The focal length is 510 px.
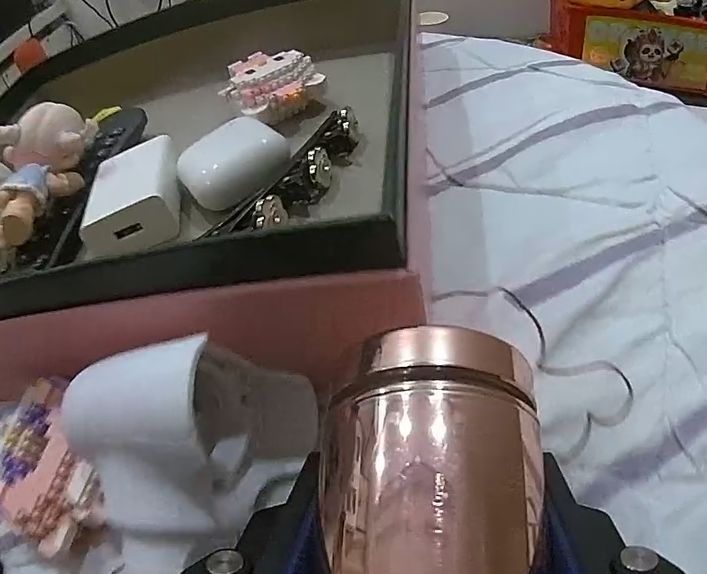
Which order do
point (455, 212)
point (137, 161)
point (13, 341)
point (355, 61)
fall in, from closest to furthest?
point (13, 341)
point (455, 212)
point (137, 161)
point (355, 61)

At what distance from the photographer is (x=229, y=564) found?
74 millimetres

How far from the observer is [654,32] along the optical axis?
691 millimetres

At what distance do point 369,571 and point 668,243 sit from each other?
14.3 cm

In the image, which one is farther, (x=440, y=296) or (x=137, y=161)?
(x=137, y=161)

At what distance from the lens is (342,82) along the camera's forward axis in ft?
0.84

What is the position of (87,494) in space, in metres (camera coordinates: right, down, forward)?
(-0.076, 0.054, 0.118)

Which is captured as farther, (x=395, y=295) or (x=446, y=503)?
(x=395, y=295)

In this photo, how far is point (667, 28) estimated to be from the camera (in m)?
0.68

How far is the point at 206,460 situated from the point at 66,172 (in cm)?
18.5

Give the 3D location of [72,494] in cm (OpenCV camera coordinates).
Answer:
(-8.1, 5.4, 11.7)

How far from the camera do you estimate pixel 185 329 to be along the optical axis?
0.12 m

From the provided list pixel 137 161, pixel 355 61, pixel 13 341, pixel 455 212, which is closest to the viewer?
pixel 13 341

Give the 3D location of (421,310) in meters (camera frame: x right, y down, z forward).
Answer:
(0.015, 0.005, 0.111)

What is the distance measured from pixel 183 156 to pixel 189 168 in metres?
0.01

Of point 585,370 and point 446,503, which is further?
point 585,370

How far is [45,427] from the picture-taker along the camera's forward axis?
0.13 metres

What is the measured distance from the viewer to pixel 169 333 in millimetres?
123

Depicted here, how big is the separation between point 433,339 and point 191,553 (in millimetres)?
71

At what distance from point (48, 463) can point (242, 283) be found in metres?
0.08

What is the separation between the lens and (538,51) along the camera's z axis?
0.837ft

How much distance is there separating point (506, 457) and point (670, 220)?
124 millimetres

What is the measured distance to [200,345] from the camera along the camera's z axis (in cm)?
9.7
